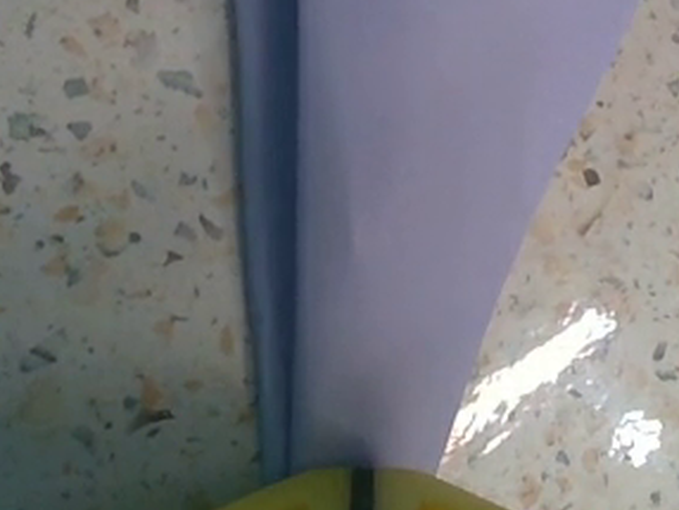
If I drew a straight line from point (599, 269) to point (445, 67), how long would it be?
Options: 5 cm | 3 cm
3 cm

From this vantage point, how far off is point (599, 269)?
Options: 15 cm | 11 cm | 21 cm
11 cm

How far away does point (414, 314) sit from the point where this was shot?
Options: 10 cm | 16 cm | 27 cm
10 cm

What depth would a depth sensor at the camera report for point (39, 53)?
Options: 9 cm | 16 cm
9 cm

